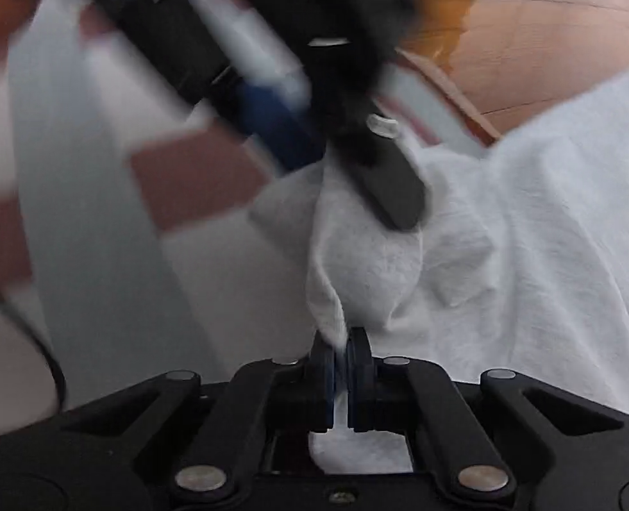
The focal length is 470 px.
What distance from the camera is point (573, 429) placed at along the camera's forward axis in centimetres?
7.4

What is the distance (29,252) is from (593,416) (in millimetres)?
260

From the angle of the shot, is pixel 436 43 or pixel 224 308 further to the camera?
pixel 436 43

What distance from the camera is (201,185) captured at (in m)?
0.273

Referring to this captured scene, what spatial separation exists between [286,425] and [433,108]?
1.055 feet

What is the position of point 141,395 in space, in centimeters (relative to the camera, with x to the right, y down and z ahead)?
(-3.3, 2.7, 8.5)

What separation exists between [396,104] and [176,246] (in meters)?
0.204

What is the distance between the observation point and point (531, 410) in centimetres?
7.4

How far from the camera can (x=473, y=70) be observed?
0.411 meters

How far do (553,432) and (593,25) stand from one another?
0.750 meters

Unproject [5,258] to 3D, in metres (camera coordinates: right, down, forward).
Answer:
(-0.169, 0.004, 0.224)

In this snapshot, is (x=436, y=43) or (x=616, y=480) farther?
(x=436, y=43)

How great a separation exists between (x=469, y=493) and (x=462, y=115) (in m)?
0.348

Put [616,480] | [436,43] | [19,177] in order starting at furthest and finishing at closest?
[436,43], [19,177], [616,480]

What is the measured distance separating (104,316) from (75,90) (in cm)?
19.8

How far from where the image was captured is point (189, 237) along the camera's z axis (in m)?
0.250

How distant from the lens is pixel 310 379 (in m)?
0.101

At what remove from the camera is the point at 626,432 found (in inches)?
2.39

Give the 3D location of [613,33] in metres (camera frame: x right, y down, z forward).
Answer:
(0.465, -0.344, 0.585)

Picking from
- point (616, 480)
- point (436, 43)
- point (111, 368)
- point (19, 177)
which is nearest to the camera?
point (616, 480)

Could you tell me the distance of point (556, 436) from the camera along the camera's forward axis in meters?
0.064

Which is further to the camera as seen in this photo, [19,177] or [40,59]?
[40,59]

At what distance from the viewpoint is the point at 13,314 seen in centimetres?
20.6
